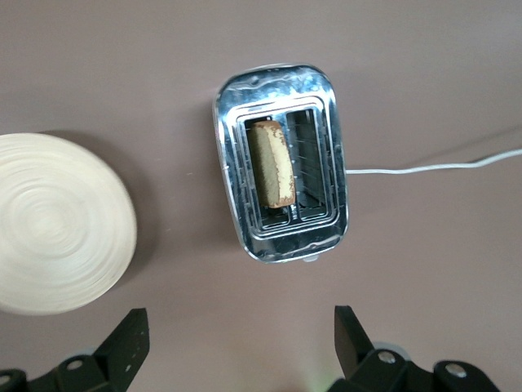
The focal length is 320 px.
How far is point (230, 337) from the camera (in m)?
0.633
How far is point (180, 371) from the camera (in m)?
0.633
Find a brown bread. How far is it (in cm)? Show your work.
Position in the image: (273, 163)
Endpoints: (263, 121), (280, 206)
Size in pixels = sqrt((280 - 263)^2 + (206 - 121)^2) = 87 px
Physical size: about 10.6 cm
Distance = focal length * physical size / size in pixels = 320 * 10.6 / 87 = 39.0 cm
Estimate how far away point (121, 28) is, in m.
0.495
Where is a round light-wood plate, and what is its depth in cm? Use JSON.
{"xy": [58, 221], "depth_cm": 53.7}
